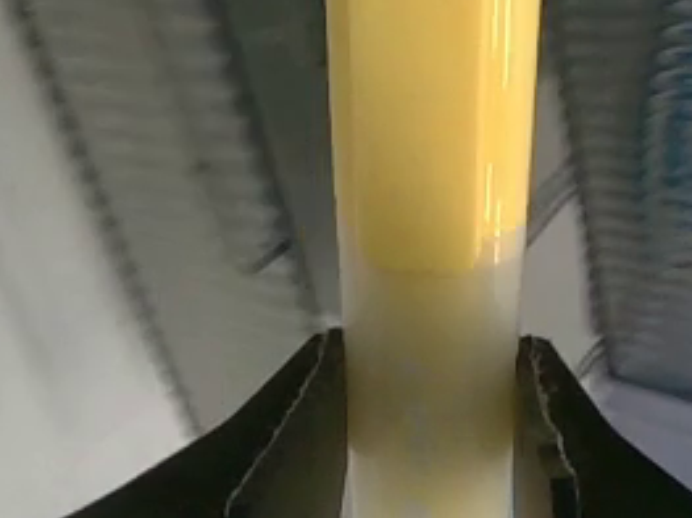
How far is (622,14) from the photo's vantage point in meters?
0.182

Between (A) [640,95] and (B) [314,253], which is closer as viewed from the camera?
(B) [314,253]

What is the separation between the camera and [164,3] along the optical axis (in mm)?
144

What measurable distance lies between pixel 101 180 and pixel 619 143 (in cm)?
9.9

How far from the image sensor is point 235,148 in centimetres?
15.2

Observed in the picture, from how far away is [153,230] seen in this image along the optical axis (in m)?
0.179

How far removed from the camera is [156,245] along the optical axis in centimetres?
18.1

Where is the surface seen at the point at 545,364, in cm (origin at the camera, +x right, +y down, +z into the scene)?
(2.5, 1.3, 12.6)

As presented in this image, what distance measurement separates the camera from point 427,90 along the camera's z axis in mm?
111

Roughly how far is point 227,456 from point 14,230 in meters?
0.158

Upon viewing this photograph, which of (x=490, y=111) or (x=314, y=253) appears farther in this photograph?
(x=314, y=253)

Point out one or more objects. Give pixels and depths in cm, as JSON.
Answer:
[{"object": "yellow highlighter", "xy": [432, 119], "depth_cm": 11.3}]

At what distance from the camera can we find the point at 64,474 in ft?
0.867

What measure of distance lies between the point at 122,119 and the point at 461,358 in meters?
0.070

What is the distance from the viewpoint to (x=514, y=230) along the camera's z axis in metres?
0.121

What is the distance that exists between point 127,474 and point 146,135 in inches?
5.51

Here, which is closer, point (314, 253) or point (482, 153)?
point (482, 153)

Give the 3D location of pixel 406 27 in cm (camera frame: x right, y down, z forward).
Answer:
(0.7, -2.4, 10.8)
